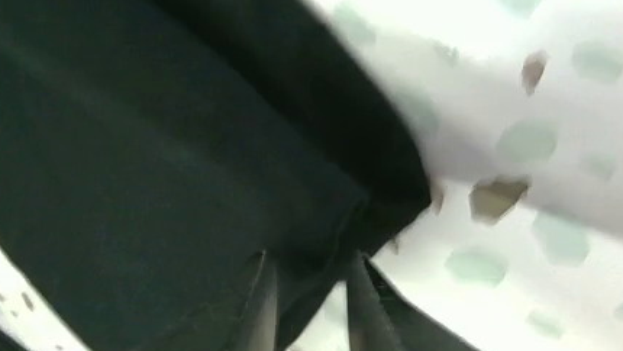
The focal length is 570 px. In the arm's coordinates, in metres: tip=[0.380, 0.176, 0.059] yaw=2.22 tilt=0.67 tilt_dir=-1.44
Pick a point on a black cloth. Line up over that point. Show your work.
Black cloth: pixel (131, 153)
Spot straight below the gripper: (367, 209)
Offset right in the image ≈ -0.109 m
Offset up in the image ≈ -0.014 m (as if seen from straight overhead; perspective puts the point's pixel above the landing spot)
Image right, in the arm's axes = (cos(yaw), sin(yaw)) = (cos(2.22), sin(2.22)) = (-0.605, 0.797)
Image up, in the arm's axes = (-sin(yaw), cos(yaw)) = (-0.797, -0.605)
Move = offset right × image right + offset up × image up = -0.109 × (-0.605, 0.797) + (-0.014) × (-0.797, -0.605) = (0.077, -0.078) m
Goal = tip + move = (0.380, 0.176) + (0.077, -0.078) = (0.457, 0.098) m
Length of the move = √(0.077² + (-0.078)²) = 0.110 m
Lined up to begin with (within 0.02 m)? 0.110 ≥ 0.02, so no
